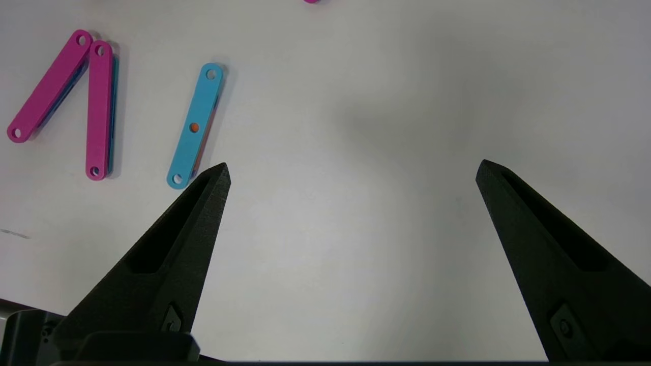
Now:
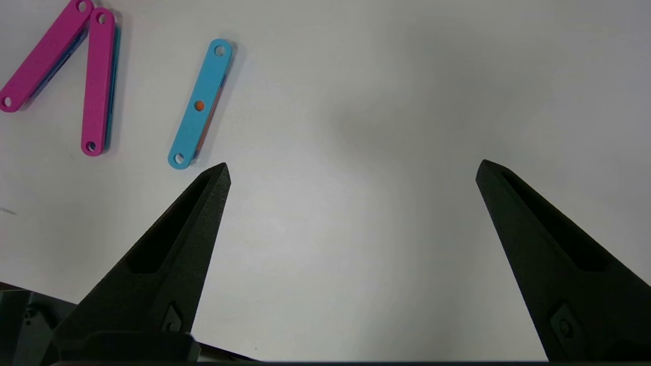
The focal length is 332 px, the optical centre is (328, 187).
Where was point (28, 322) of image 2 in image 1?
[46, 340]
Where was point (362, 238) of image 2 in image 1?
[357, 247]
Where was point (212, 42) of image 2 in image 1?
[204, 67]
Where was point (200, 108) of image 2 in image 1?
[195, 129]
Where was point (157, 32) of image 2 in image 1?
[152, 59]
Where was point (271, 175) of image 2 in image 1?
[266, 190]
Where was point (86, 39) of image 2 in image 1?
[87, 71]
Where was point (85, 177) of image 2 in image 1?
[90, 201]
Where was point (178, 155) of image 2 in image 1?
[176, 176]
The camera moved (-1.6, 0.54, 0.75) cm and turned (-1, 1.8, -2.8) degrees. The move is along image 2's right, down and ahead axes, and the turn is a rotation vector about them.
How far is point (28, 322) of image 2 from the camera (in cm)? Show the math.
Same point in image 1: (46, 340)
Lens distortion: small
Corrected for the turn = (46, 340) rotated by (1, -1.8, 2.8) degrees = (23, 323)
Shift in x = 23 - 28 = -5 px, too small to triangulate
Depth ≈ 42.7 cm
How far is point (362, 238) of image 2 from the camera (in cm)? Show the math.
Same point in image 1: (357, 247)
Lens distortion: small
Corrected for the turn = (357, 247) rotated by (1, -1.8, 2.8) degrees = (344, 242)
Shift in x = 344 - 362 = -18 px
Pixels from centre = 344 - 328 = 16 px
Depth = (focal length * move right - pixels from centre * move ahead) / shift = (332 * (-1.6) - 16 * 0.75) / (-18) = (-531.2 - 12) / (-18) = -543.2 / (-18) = 30.2 cm
